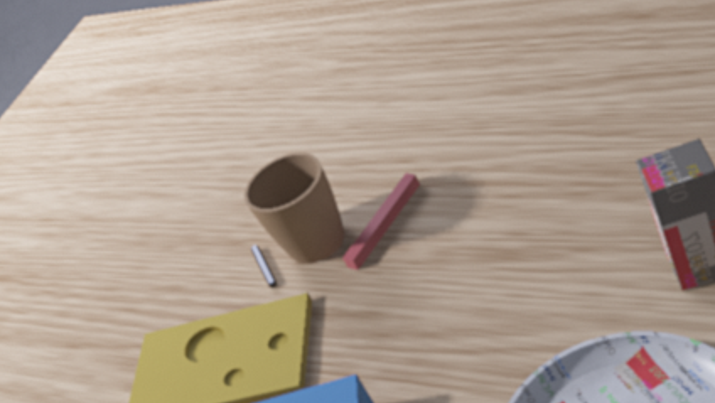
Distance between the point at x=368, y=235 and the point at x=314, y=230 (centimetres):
4.4 centimetres
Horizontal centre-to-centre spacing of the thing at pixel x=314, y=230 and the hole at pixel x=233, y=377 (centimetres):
14.7 centimetres
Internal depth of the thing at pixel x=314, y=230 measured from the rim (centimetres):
6.5 centimetres
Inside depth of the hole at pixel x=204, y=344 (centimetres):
0.5 centimetres
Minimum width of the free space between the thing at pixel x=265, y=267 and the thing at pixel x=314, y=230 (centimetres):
1.9 centimetres
